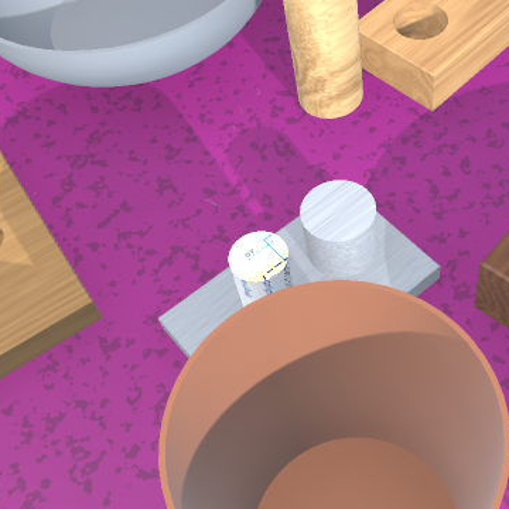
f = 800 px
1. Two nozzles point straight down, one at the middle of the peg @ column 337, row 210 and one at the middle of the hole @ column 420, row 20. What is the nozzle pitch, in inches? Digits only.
5
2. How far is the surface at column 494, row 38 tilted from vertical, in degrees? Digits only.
0
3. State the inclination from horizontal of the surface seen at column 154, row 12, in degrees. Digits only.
0
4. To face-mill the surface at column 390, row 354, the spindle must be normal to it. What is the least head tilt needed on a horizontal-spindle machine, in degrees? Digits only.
2
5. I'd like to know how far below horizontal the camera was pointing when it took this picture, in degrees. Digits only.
55
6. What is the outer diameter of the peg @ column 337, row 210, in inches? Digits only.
1
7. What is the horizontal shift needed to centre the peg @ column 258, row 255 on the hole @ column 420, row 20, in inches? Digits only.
6
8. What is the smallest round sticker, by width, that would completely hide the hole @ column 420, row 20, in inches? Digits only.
1
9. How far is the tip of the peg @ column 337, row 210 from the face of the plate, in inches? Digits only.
1
